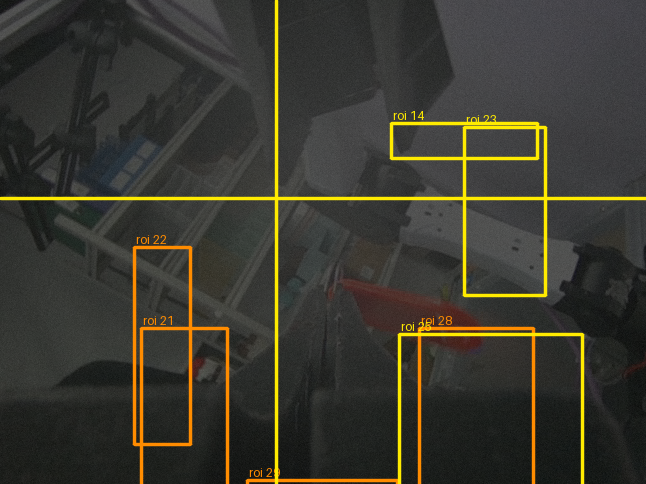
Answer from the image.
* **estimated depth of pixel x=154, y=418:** 0.03 m
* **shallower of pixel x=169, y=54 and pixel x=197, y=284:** pixel x=197, y=284
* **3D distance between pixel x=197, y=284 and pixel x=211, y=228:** 0.28 m
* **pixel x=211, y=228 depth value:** 2.37 m
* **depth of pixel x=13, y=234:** 2.58 m
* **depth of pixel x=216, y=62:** 0.85 m
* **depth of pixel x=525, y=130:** 0.76 m
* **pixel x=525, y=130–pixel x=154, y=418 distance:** 0.82 m
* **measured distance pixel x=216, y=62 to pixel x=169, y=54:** 2.63 m
